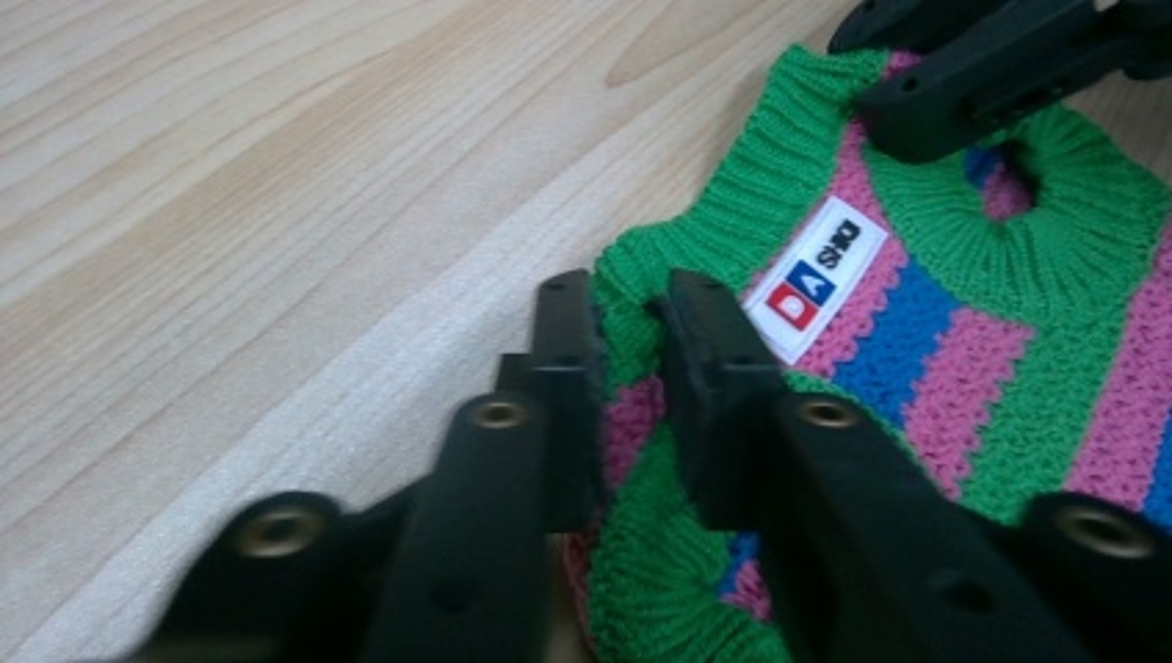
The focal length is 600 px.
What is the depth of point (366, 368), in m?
0.107
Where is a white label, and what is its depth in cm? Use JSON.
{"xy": [794, 299], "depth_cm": 10.6}
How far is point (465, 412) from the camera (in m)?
0.072
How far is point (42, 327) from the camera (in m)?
0.102
